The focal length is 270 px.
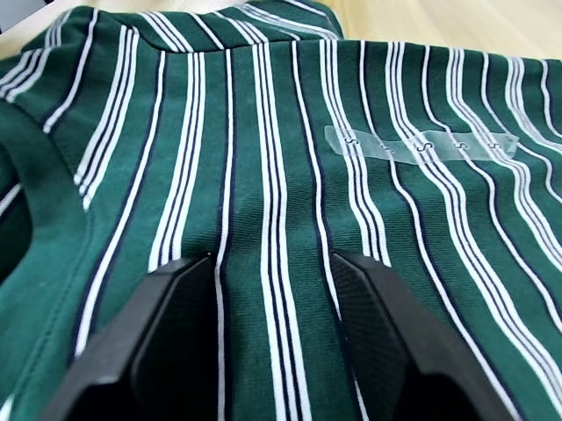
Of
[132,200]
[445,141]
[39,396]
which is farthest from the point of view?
[445,141]

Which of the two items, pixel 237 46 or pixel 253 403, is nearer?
pixel 253 403

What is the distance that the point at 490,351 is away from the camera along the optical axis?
0.092 m

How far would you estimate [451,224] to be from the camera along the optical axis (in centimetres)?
11.8

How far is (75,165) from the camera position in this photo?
117 millimetres

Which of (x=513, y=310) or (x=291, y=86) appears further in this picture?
(x=291, y=86)

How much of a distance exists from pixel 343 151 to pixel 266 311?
3.51 inches

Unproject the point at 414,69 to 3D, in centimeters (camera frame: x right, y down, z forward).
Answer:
(8.3, -9.8, 16.6)

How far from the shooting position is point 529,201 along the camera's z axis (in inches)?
5.05

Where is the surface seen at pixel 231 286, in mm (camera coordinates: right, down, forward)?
(-18, 22, 100)

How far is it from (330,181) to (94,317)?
104mm

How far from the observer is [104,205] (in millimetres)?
108

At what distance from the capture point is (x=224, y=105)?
0.144 m

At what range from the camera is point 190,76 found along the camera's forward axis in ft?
0.507

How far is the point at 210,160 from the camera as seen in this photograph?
12.6 centimetres

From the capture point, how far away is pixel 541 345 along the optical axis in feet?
0.304

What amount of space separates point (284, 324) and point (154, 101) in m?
0.134

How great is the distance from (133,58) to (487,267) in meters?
0.204

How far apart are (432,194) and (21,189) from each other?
17.5cm

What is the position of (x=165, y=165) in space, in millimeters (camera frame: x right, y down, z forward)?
(-53, -28, 123)

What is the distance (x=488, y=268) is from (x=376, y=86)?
0.384 feet

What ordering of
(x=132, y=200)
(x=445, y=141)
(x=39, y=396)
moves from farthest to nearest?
(x=445, y=141), (x=132, y=200), (x=39, y=396)
